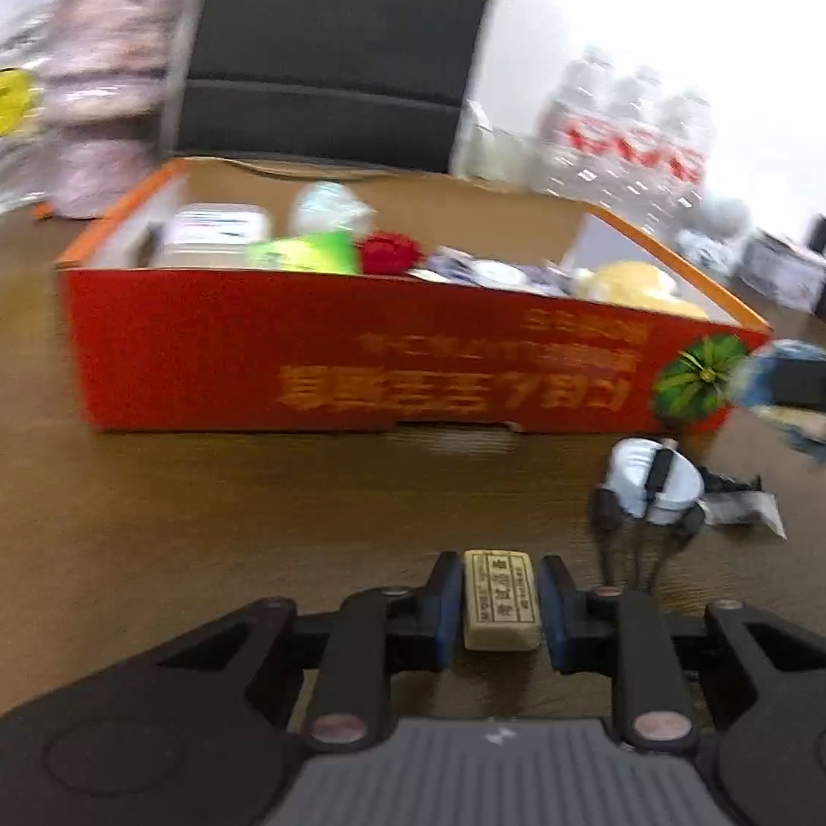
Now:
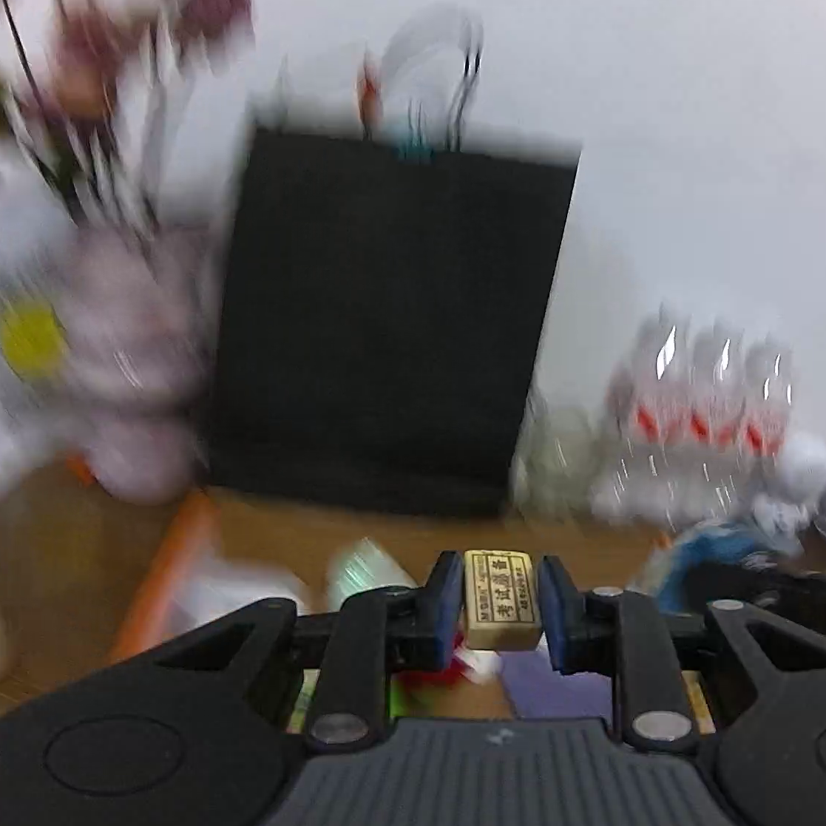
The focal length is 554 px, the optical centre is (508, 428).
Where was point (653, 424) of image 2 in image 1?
[583, 140]
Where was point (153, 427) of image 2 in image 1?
[119, 148]
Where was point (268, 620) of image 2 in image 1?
on the gripper
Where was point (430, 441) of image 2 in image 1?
[381, 127]
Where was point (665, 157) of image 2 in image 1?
out of view
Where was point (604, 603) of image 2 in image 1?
on the gripper
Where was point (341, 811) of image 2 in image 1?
on the gripper
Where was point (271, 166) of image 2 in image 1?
out of view
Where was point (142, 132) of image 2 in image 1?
out of view
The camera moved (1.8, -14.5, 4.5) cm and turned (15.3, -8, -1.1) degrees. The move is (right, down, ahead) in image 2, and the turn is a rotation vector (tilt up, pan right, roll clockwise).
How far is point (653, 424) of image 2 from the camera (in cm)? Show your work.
Match in image 1: (583, 140)
Lens distortion: too large to triangulate
Estimated depth ≈ 50.1 cm
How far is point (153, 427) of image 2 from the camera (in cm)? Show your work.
Match in image 1: (119, 148)
Lens distortion: too large to triangulate
Estimated depth ≈ 39.7 cm
